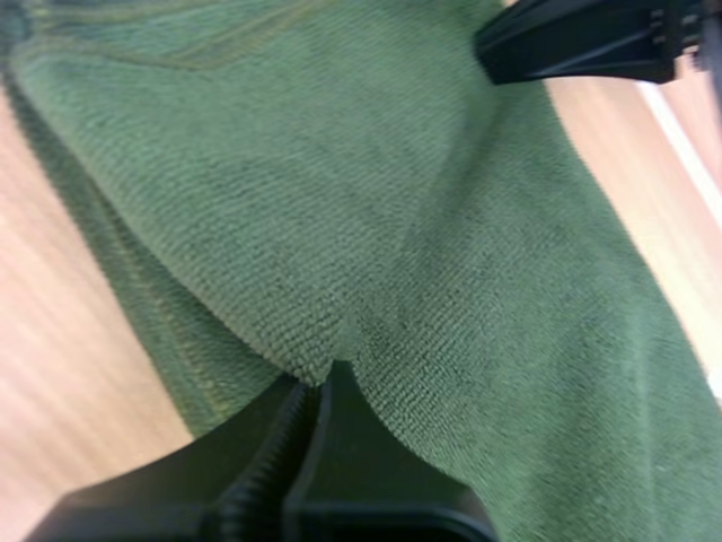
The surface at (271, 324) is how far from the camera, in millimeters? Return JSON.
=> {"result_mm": 121}
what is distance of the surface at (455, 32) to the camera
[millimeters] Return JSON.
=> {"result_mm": 189}
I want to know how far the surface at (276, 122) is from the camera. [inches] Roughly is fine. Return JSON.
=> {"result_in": 6}
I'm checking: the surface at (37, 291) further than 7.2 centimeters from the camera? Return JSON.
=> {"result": true}
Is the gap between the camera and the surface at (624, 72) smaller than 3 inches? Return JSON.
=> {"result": false}
